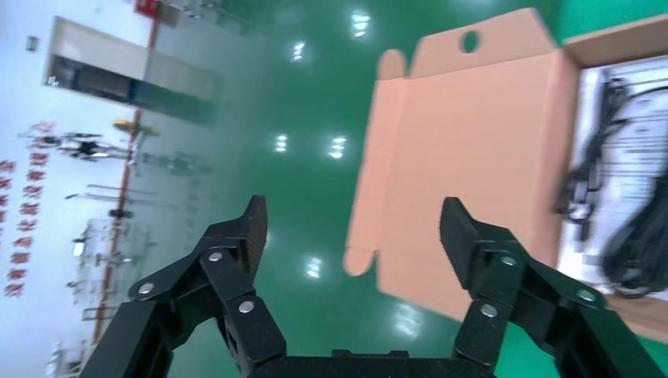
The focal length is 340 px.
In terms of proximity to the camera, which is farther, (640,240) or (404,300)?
(404,300)

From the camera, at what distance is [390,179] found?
1.542 feet

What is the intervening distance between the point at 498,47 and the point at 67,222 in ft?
14.50

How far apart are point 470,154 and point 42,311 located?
4.65 m

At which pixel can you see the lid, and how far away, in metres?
(465,157), 0.386 metres

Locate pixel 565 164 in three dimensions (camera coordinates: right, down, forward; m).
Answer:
(0.227, -0.028, 0.334)

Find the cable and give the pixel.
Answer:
(630, 229)

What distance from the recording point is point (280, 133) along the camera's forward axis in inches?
30.88

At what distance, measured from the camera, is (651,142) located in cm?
28.7

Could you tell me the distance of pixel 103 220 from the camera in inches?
148.09

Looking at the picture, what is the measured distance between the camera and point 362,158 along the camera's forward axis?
55.6cm

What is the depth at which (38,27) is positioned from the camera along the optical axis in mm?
3352

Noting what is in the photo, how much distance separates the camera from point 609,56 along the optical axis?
1.013 ft

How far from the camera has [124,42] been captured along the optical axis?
3.76m

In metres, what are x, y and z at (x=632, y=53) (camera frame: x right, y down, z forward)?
(0.262, -0.122, 0.299)

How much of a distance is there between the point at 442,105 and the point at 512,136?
10.0cm

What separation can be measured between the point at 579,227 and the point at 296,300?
0.48 meters

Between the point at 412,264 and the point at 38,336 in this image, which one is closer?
the point at 412,264
